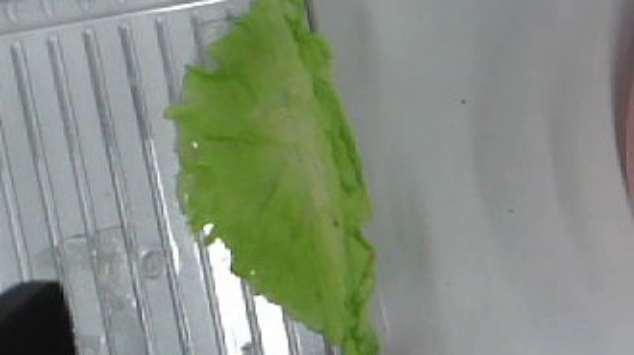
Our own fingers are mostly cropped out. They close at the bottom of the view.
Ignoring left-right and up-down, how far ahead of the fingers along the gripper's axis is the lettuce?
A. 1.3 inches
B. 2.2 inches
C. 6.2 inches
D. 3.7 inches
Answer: C. 6.2 inches
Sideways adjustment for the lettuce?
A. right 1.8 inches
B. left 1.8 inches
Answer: B. left 1.8 inches
